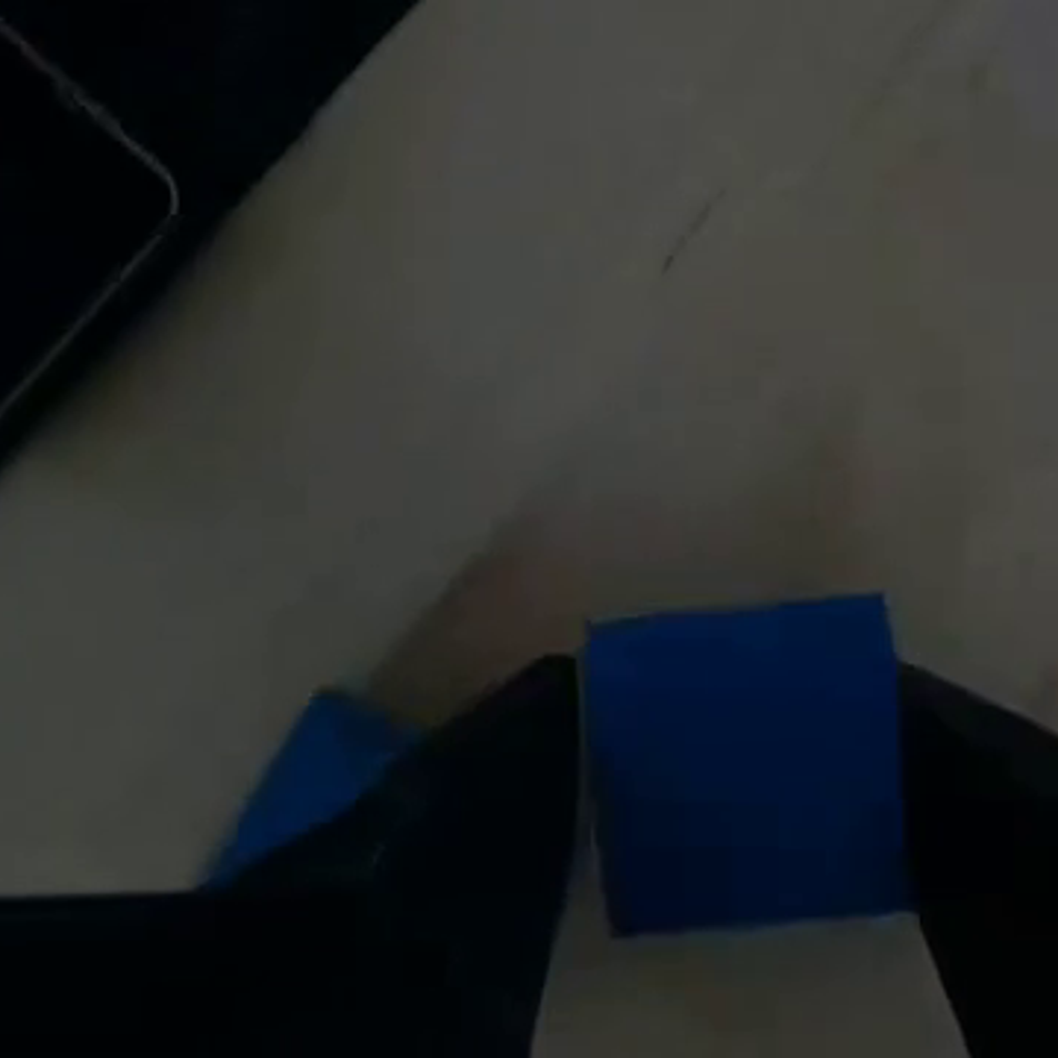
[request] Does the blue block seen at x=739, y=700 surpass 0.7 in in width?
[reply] yes
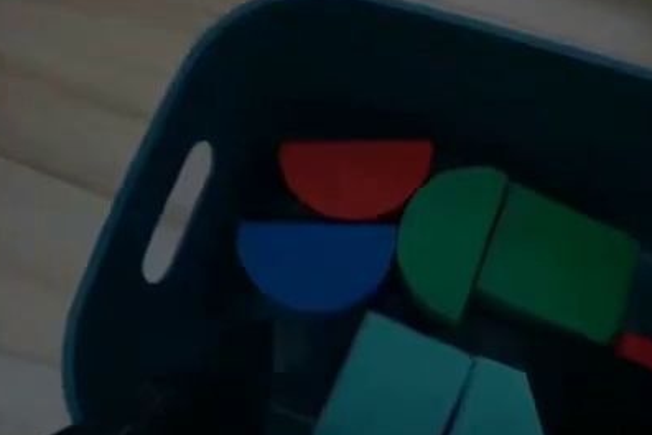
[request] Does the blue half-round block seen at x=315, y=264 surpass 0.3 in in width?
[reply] yes
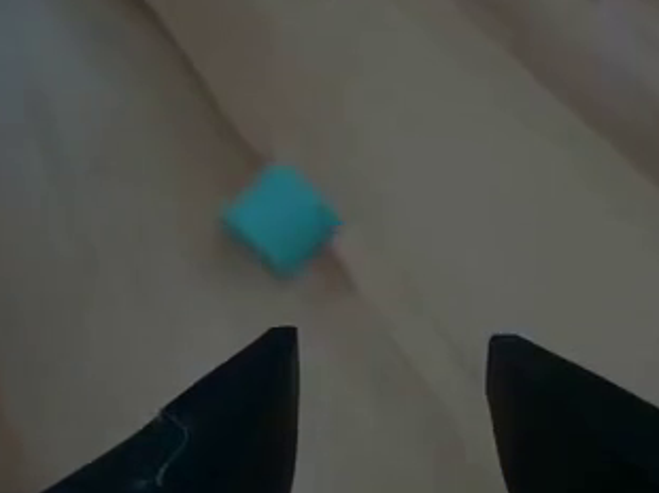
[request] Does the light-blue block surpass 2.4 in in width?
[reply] no
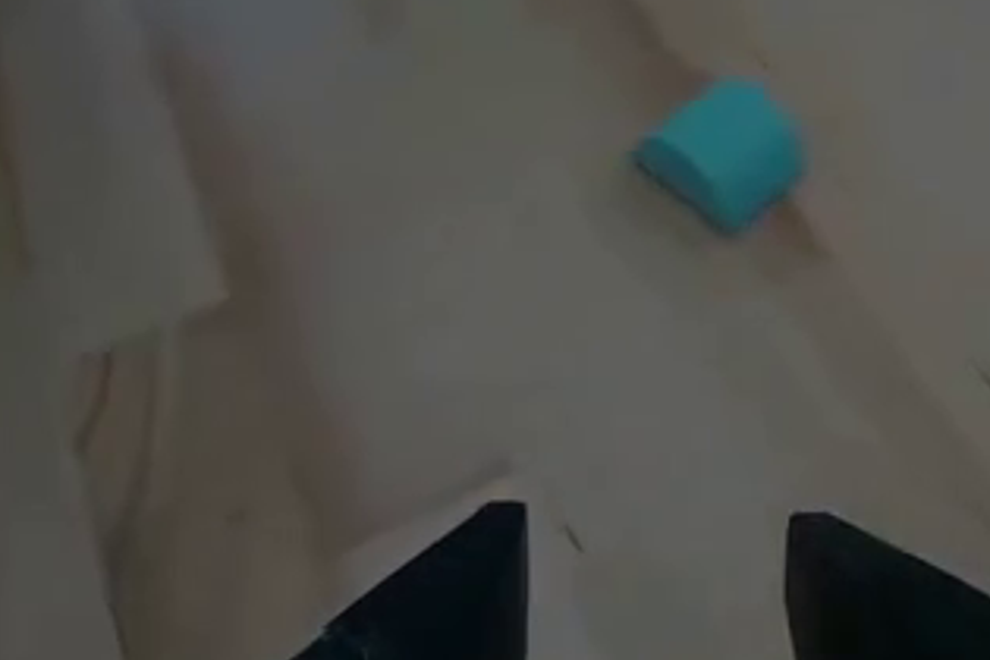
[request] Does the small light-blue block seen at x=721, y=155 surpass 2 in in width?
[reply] no
